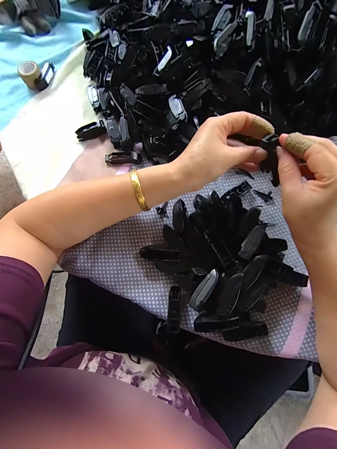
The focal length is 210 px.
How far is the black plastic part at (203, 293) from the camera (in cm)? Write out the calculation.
Endpoints: (215, 269), (192, 308)
Real size ≈ 5.5 cm
Apparent size = √((215 − 192)² + (308 − 269)²) = 45 px
Distance = focal length × real size / apparent size = 210 × 5.5 / 45 = 25.7 cm
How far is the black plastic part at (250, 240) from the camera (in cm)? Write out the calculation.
Endpoints: (264, 224), (241, 258)
Real size ≈ 5.1 cm
Apparent size = √((264 − 241)² + (258 − 224)²) = 41 px
Distance = focal length × real size / apparent size = 210 × 5.1 / 41 = 26.1 cm
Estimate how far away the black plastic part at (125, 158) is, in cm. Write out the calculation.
Endpoints: (105, 159), (142, 157)
Real size ≈ 5.9 cm
Apparent size = √((142 − 105)² + (159 − 157)²) = 37 px
Distance = focal length × real size / apparent size = 210 × 5.9 / 37 = 33.5 cm
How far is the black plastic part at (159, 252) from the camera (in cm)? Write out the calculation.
Endpoints: (139, 252), (179, 254)
Real size ≈ 5.4 cm
Apparent size = √((179 − 139)² + (254 − 252)²) = 40 px
Distance = focal length × real size / apparent size = 210 × 5.4 / 40 = 28.4 cm
